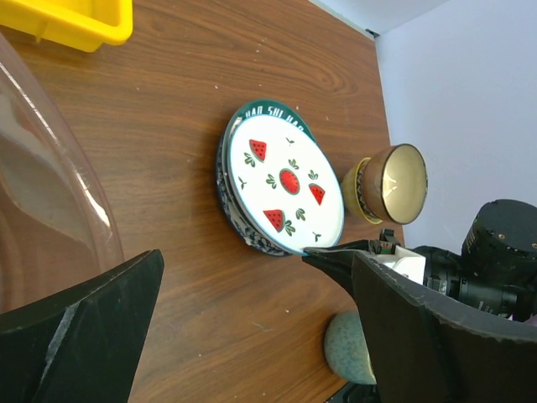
Query: Does moving the yellow tray at column 79, row 24 to the image centre require decreasing its x-coordinate? Format: JSON
Result: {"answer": "no"}
Query: If a curtain were drawn across the photo starting from the left edge, would the yellow tray at column 79, row 24 be hidden before the centre is? Format: JSON
Result: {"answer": "yes"}
